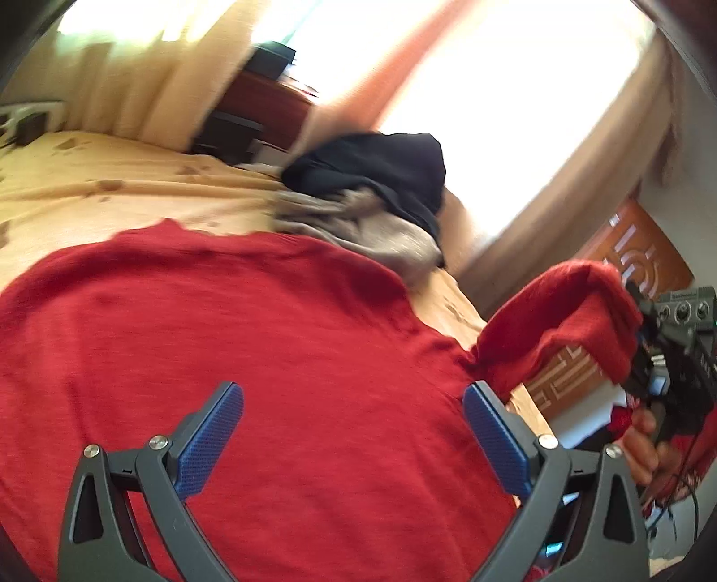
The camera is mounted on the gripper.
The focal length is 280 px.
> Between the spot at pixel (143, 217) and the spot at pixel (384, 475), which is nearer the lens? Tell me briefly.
The spot at pixel (384, 475).
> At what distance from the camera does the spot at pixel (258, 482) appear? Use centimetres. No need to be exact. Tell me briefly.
Close to 13 centimetres.
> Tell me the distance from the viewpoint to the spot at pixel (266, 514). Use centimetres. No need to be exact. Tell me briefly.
Around 12 centimetres.
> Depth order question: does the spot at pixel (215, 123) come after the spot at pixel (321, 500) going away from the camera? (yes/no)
Yes
